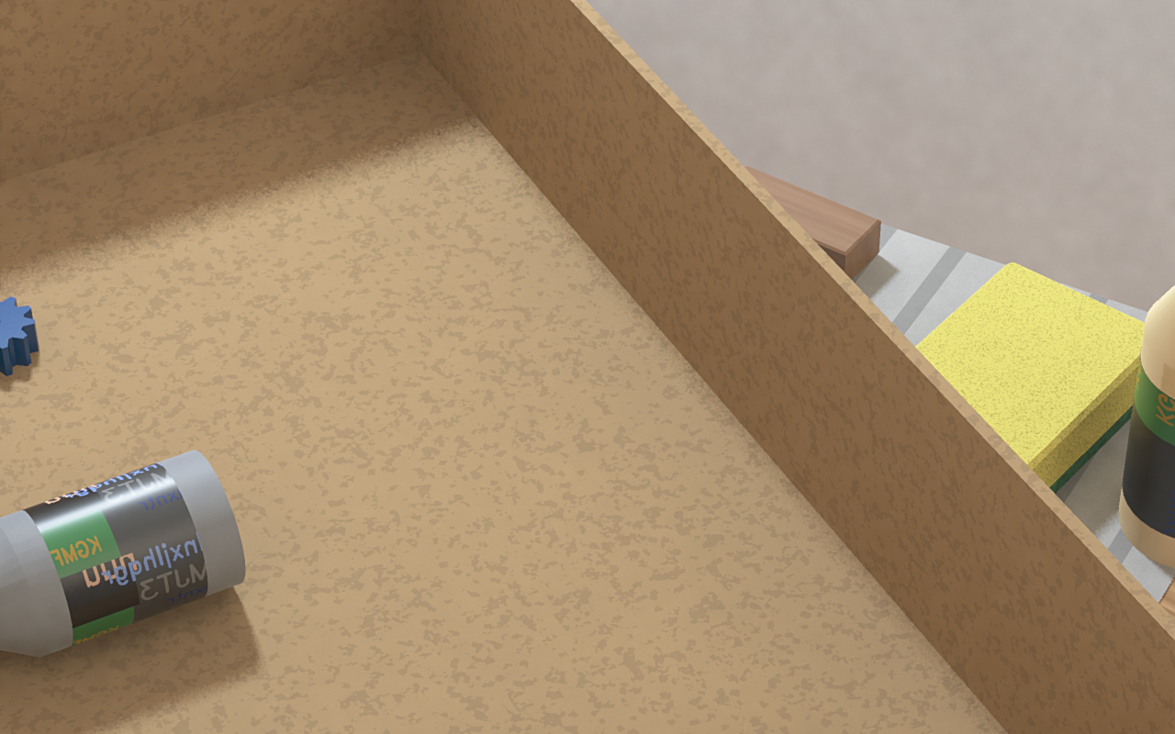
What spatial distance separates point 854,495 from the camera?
117.0 cm

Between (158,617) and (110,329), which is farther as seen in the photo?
(110,329)

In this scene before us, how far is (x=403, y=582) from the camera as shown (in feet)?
3.864

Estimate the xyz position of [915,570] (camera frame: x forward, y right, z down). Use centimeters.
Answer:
(114.3, 11.9, 7.4)

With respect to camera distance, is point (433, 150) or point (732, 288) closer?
point (732, 288)

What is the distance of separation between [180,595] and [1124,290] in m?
0.717

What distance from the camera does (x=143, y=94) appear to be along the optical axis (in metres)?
1.375

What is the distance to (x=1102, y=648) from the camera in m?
1.034

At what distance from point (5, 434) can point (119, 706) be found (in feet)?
0.521

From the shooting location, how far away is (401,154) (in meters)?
1.378

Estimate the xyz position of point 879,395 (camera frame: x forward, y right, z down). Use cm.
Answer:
(112.3, 10.4, 1.0)

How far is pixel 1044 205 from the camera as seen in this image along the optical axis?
1707mm

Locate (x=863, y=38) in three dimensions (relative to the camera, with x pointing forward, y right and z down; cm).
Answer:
(173.5, 15.2, -18.1)

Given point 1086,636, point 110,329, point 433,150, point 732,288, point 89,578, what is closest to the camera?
point 1086,636

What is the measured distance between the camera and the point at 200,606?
1169 millimetres

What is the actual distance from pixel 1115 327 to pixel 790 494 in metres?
0.148

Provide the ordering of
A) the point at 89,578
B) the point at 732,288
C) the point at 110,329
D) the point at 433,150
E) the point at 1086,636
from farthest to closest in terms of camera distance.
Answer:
1. the point at 433,150
2. the point at 110,329
3. the point at 732,288
4. the point at 89,578
5. the point at 1086,636

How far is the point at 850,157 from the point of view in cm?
179.2

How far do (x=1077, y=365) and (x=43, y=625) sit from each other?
0.408 m

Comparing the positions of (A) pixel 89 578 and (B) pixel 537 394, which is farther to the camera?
(B) pixel 537 394

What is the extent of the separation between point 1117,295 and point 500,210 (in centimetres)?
48.3

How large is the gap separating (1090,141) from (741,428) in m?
0.488

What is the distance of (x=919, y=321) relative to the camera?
4.241 ft
